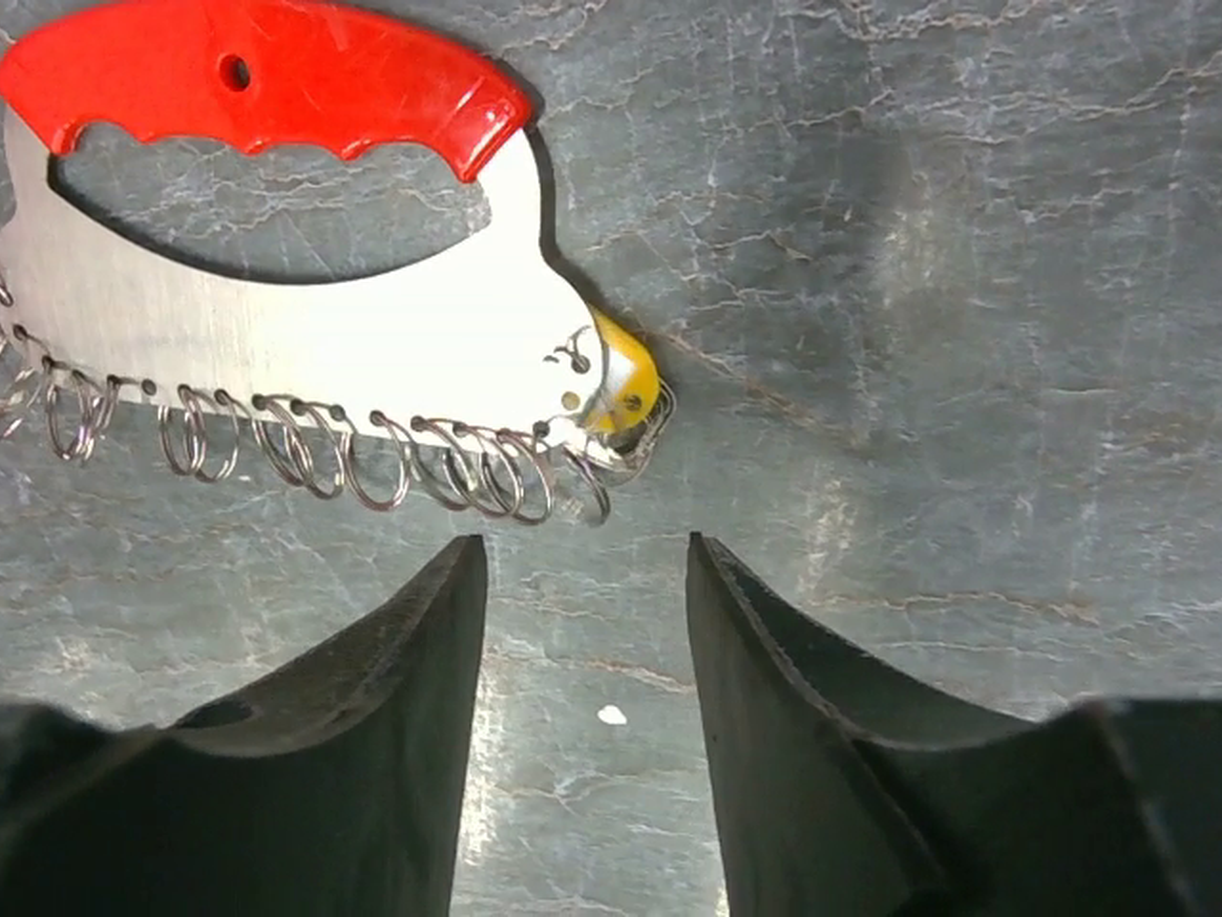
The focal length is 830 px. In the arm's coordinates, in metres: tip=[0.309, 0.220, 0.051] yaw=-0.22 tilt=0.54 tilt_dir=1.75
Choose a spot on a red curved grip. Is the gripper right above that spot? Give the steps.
Red curved grip: at (252, 75)
Where the gripper would land: (624, 473)
Gap right in the image ≈ -0.074 m
Gap up in the image ≈ 0.082 m
Image right, in the arm's axes = (cos(yaw), sin(yaw)) = (cos(-0.22), sin(-0.22)) = (0.976, -0.218)
Image up, in the arm's axes = (-sin(yaw), cos(yaw)) = (0.218, 0.976)
Move = gap right · image right + gap up · image up = -0.074 · (0.976, -0.218) + 0.082 · (0.218, 0.976) = (-0.054, 0.096) m
Target = tip + move = (0.309, 0.220) + (-0.054, 0.096) = (0.255, 0.316) m
Length of the move = √((-0.054)² + 0.096²) = 0.110 m
Lined up (within 0.02 m)? 0.110 ≥ 0.02, so no
